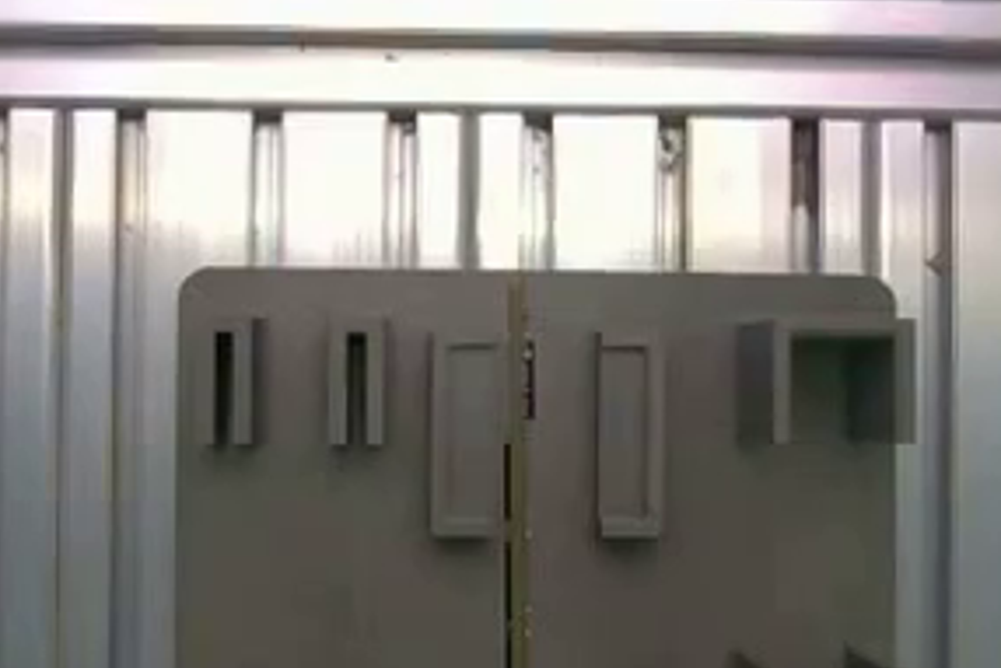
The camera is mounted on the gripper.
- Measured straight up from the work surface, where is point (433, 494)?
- Approx. 0.018 m.
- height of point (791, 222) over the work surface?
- Approx. 0.000 m.
